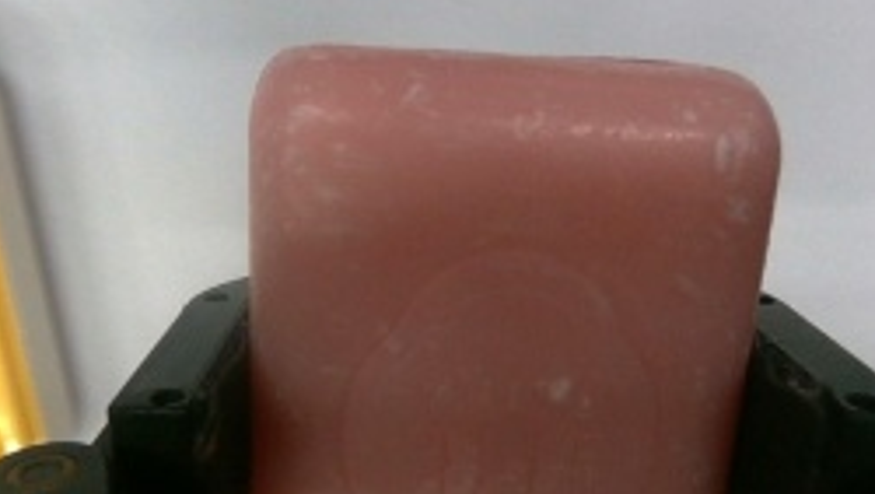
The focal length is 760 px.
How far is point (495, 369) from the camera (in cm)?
7.8
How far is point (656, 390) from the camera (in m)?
0.080
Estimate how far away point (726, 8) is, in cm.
21.1
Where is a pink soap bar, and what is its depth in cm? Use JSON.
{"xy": [512, 204], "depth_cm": 7.4}
